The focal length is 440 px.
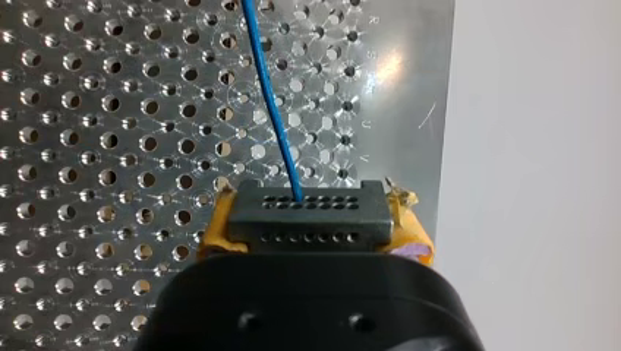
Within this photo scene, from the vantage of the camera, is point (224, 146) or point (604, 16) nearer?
point (224, 146)

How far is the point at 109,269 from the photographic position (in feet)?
0.797

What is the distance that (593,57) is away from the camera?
0.292m

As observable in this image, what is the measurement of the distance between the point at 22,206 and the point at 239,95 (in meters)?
0.129

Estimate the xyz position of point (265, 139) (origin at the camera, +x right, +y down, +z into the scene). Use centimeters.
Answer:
(-2.5, -2.4, 25.3)

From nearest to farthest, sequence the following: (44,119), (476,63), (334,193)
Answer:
(334,193), (44,119), (476,63)

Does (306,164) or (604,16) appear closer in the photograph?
(306,164)

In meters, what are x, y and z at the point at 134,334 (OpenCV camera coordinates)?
(-0.098, 0.086, 0.247)

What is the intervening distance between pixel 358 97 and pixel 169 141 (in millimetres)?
112

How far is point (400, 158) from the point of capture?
26.8 cm

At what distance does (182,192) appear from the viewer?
24.7cm

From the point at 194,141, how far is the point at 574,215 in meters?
0.253

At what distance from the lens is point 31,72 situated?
0.230m

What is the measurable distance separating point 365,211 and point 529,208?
0.219 m

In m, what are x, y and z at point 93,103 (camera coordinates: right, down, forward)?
(-0.116, -0.042, 0.236)

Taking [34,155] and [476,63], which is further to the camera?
[476,63]

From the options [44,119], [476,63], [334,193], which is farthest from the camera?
[476,63]

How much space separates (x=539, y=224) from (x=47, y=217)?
298 mm

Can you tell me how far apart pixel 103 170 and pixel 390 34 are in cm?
18.1

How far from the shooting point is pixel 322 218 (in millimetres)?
111

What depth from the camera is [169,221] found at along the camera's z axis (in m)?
0.247

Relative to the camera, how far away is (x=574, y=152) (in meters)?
0.293

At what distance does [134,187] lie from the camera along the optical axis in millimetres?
243
